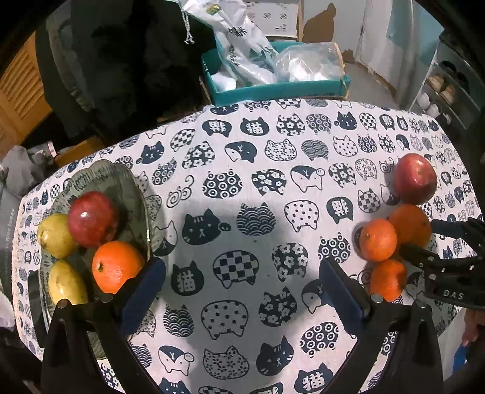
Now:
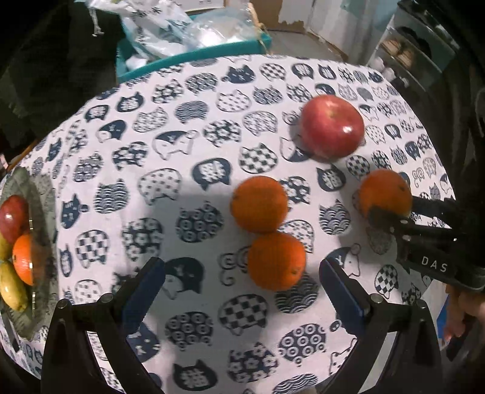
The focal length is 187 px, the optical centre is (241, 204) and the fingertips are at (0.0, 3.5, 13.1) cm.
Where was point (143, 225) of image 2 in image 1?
[290, 250]
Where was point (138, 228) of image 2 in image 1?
[285, 252]
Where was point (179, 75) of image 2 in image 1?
[298, 110]
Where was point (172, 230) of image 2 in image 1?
[314, 255]
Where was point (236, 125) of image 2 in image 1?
[351, 169]
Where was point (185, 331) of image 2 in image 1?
[316, 339]
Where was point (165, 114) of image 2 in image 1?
[294, 147]
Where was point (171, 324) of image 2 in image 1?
[307, 335]
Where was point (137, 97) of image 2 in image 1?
[260, 122]
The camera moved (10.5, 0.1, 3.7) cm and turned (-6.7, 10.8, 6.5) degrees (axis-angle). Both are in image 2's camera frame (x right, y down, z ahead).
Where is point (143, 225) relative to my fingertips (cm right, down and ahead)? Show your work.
In image 1: (290, 250)
Lens distortion: too large to triangulate
Estimated depth ≈ 14.8 cm
Right of the camera ≈ -8.6 cm
Down from the camera ≈ 1.9 cm
Offset = (right, down, depth) - fingertips = (-8.6, 1.9, 14.8) - (0.0, 3.5, 13.1) = (-8.6, -1.6, 1.7) cm
If I closed now, would that point be between the fingertips? no
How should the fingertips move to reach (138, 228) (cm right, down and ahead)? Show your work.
In image 1: (285, 252)
Lens distortion: too large to triangulate
Estimated depth ≈ 14.6 cm
Right of the camera ≈ -9.1 cm
Down from the camera ≈ 2.2 cm
Offset = (right, down, depth) - fingertips = (-9.1, 2.2, 14.6) - (0.0, 3.5, 13.1) = (-9.1, -1.3, 1.5) cm
If I closed now, would that point be between the fingertips? no
